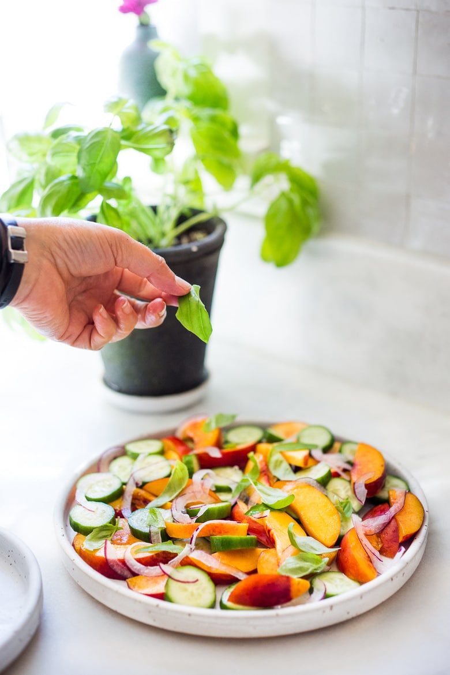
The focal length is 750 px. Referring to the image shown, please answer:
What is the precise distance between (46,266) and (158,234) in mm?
286

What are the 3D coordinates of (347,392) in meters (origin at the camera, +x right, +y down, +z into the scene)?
(0.19, 0.09, 1.18)

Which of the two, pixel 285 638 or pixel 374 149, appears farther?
pixel 374 149

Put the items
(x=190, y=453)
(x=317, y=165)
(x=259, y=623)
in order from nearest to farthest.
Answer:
(x=259, y=623) < (x=190, y=453) < (x=317, y=165)

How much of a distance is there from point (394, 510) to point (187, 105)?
0.65 metres

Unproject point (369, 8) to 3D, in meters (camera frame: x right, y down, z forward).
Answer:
(0.20, -0.45, 1.02)

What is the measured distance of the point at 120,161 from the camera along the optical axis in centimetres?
147

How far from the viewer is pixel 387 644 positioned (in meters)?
0.70

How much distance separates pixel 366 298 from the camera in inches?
44.8

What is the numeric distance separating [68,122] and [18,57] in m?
0.13

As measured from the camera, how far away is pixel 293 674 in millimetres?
670

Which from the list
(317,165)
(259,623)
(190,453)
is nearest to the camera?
(259,623)

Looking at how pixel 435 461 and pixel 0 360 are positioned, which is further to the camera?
pixel 0 360

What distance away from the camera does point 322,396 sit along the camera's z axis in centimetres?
117

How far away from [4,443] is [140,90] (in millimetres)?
578

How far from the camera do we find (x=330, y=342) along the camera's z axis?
1.21 meters

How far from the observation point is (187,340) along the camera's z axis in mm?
1075

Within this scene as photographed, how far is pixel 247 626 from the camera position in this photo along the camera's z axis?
0.68 metres

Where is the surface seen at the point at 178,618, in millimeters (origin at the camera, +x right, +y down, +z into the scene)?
(-42, 257, 689)

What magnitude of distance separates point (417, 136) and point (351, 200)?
15cm

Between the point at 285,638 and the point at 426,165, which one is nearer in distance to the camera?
the point at 285,638

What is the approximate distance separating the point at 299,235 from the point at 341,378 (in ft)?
0.83

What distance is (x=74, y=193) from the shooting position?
0.93 metres
